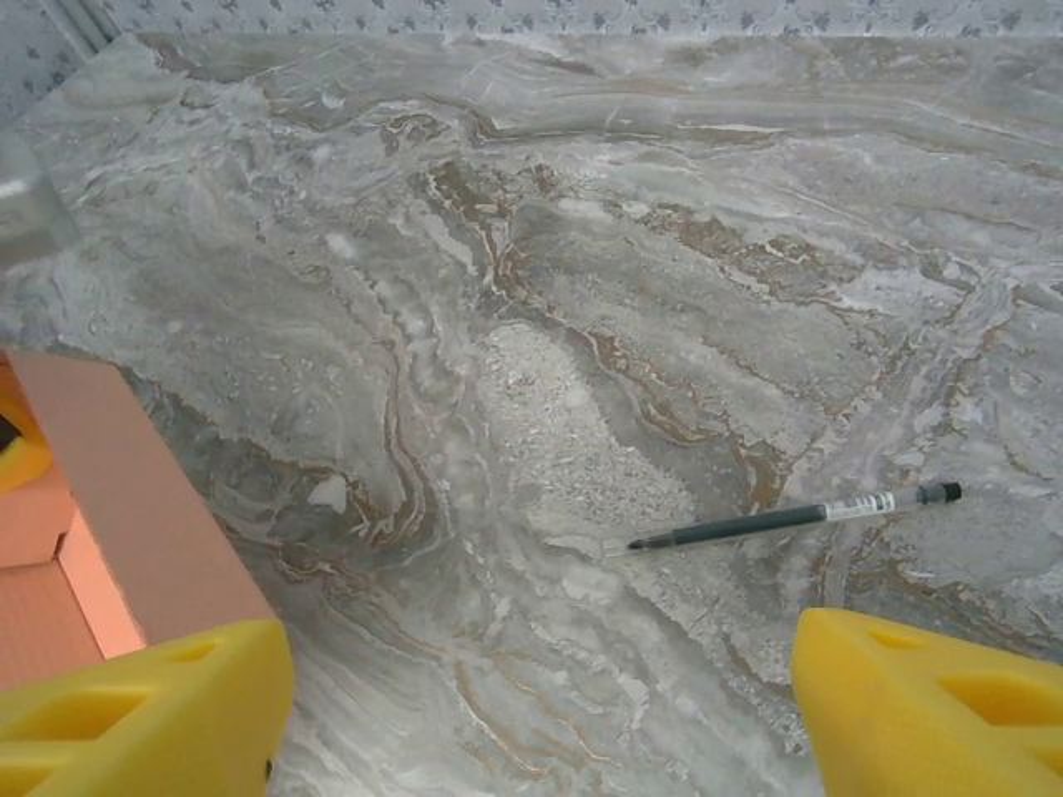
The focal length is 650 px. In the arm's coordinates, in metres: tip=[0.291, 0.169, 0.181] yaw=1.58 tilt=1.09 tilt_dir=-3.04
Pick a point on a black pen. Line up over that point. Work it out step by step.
Black pen: pixel (798, 520)
Spot straight below the gripper: (632, 780)
Offset right in the picture ≈ 0.076 m
Offset up in the picture ≈ 0.086 m
Picture right, in the arm's axes = (cos(yaw), sin(yaw)) = (cos(1.58), sin(1.58)) = (-0.009, 1.000)
Picture up, in the arm's axes = (-sin(yaw), cos(yaw)) = (-1.000, -0.009)
Move = offset right × picture right + offset up × picture up = 0.076 × (-0.009, 1.000) + 0.086 × (-1.000, -0.009) = (-0.087, 0.075) m
Goal = tip + move = (0.291, 0.169) + (-0.087, 0.075) = (0.204, 0.244) m
Distance to move = √((-0.087)² + 0.075²) = 0.115 m
Lined up to begin with (within 0.02 m)? 0.115 ≥ 0.02, so no
